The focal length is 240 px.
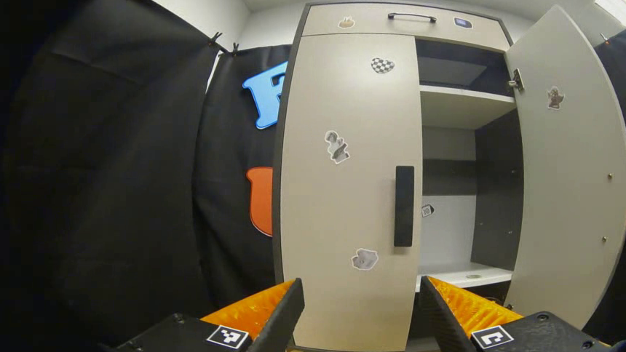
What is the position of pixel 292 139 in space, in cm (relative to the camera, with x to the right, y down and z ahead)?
(-3.7, -7.3, 40.6)

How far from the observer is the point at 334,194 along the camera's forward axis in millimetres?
384

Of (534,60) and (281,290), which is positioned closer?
(281,290)

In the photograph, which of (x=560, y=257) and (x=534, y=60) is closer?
(x=560, y=257)

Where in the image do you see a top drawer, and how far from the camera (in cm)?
(407,21), 38.6 cm

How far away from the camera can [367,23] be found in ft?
1.335

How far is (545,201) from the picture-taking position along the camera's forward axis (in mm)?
242

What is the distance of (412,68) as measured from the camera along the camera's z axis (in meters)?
0.373

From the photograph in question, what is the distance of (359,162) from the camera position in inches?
14.94

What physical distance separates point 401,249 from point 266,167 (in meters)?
0.692

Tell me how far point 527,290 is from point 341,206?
16.15 inches

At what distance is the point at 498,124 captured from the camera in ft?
1.390

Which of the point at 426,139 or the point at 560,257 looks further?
the point at 426,139

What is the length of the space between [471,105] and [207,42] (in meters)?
1.130

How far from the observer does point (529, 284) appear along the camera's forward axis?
241mm

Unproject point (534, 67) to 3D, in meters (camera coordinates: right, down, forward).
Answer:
(0.382, -0.240, 0.231)

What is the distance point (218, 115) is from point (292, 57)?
0.656m

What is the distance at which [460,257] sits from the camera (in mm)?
560
